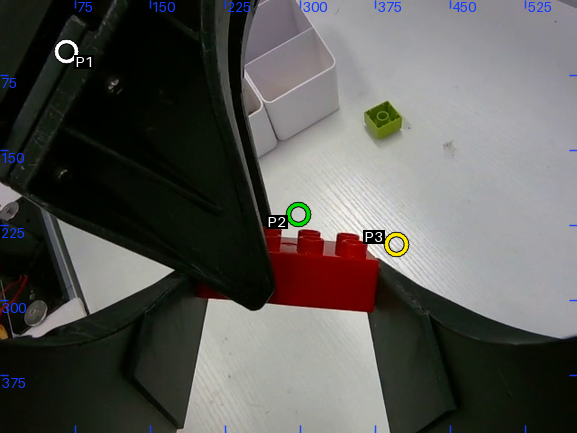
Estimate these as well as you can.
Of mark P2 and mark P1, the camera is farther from mark P2.
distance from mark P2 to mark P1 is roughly 32 centimeters
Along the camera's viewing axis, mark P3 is 36 centimeters out.
